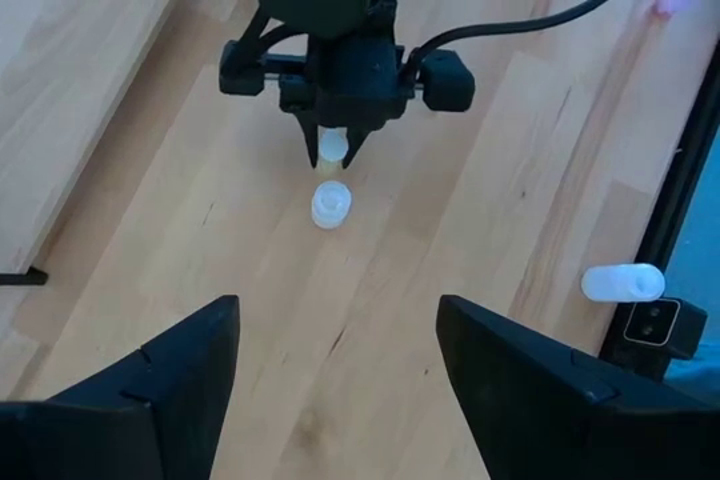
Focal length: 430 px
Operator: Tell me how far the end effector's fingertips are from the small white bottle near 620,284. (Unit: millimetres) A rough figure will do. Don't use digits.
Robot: three hundred seventy-five millimetres
